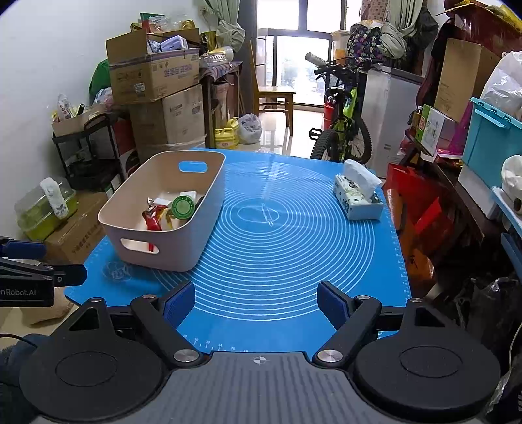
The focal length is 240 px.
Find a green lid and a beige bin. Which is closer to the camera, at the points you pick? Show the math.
Green lid: at (182, 208), depth ≈ 47.4 cm
Beige bin: at (178, 249), depth ≈ 38.7 cm
Depths: 38.7 < 47.4
Closer to the camera: beige bin
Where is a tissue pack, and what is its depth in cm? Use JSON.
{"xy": [356, 206], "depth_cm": 53.4}
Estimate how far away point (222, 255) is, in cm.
47.6
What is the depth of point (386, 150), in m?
1.482
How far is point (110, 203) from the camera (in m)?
0.420
